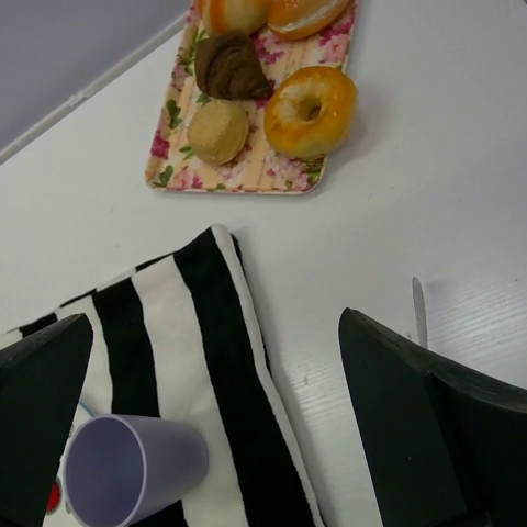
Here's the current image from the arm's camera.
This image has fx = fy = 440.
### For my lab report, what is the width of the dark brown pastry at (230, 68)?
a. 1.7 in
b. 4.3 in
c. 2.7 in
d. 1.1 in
c

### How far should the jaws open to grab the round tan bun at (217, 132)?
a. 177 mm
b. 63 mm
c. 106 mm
b

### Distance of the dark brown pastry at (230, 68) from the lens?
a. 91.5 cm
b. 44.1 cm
b

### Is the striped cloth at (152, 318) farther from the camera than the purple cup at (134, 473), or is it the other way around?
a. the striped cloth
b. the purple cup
a

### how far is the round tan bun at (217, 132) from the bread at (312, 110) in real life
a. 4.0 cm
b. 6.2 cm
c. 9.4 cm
c

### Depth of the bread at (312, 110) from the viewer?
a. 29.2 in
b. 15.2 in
b

